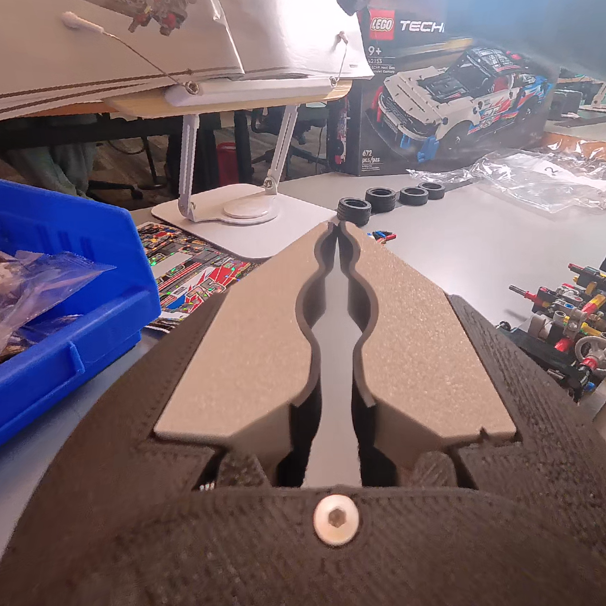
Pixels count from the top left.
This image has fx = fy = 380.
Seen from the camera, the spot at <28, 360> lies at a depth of 22 cm.
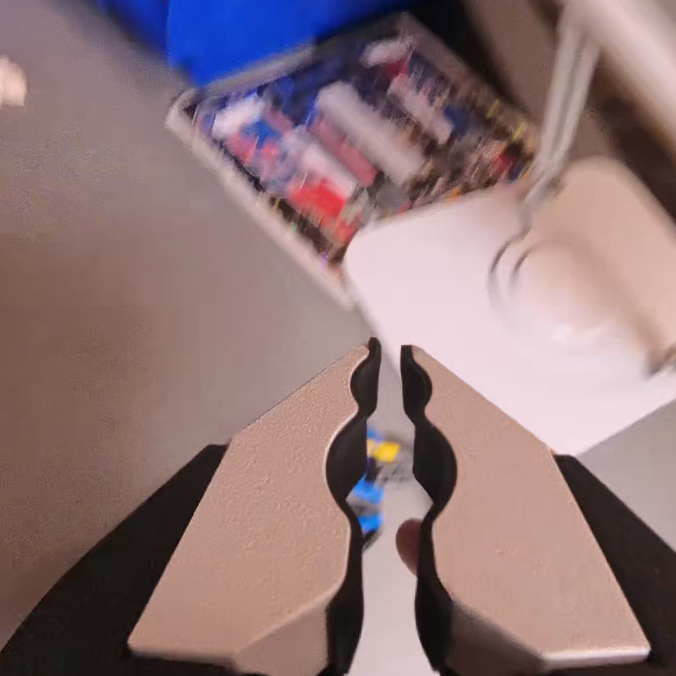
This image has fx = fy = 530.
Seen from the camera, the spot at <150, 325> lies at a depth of 28 cm.
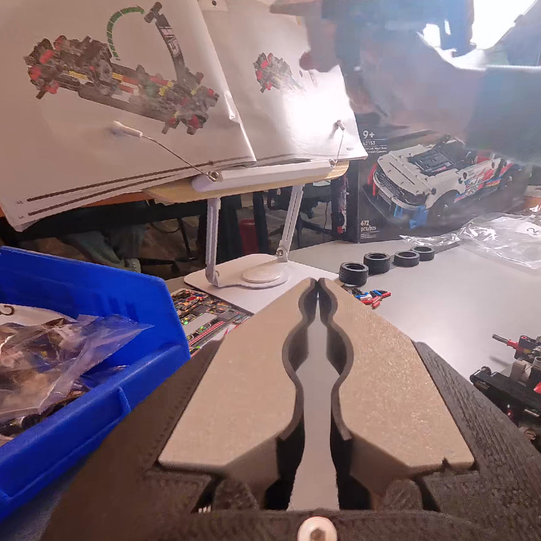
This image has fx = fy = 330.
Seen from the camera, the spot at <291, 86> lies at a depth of 47 cm.
